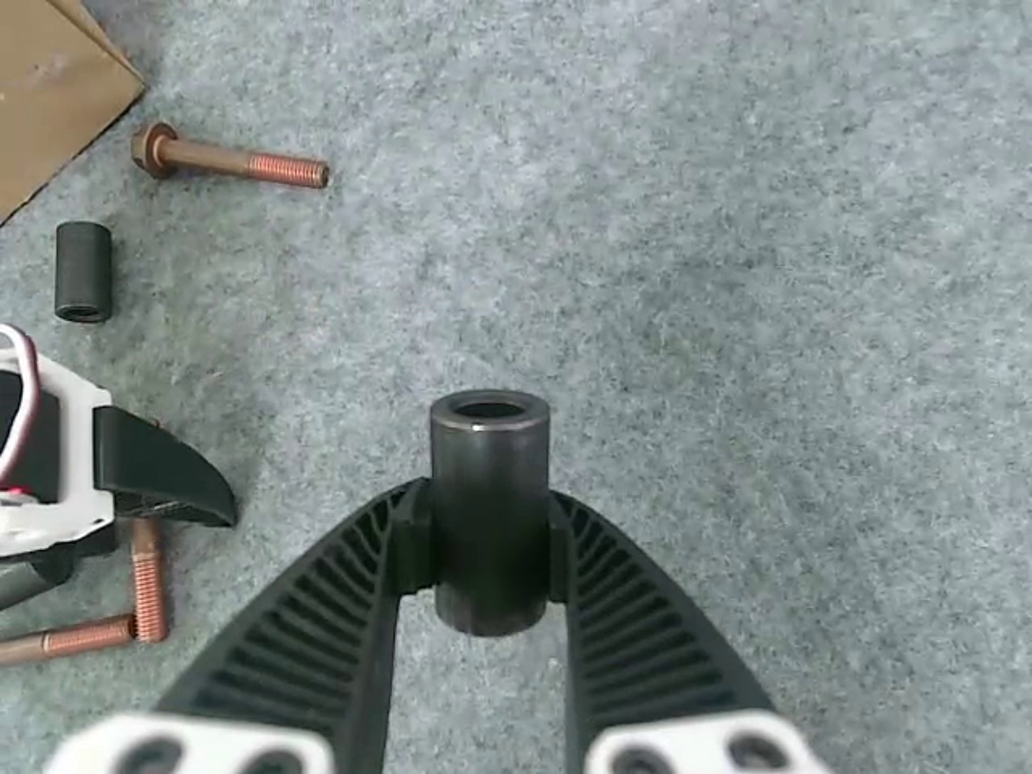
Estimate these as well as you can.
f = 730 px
How long is the short black sleeve seen at 86,271 (cm)? Answer in JSON. -> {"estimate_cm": 3.7}
How distant is the dark sleeve seen at 489,470 from the loose bolt seen at 226,157 (cm)? Answer in JSON. -> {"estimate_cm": 21.0}
From where the camera stands, is the loose bolt or the dark sleeve seen at 489,470 closer? Answer in JSON. -> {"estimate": "dark sleeve"}
Estimate how far from the lens the short black sleeve seen at 86,271 is. Use cm. Answer in JSON. -> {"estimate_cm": 26.5}
From the camera, how far is the cardboard box (cm)? Answer in JSON. -> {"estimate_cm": 26.1}
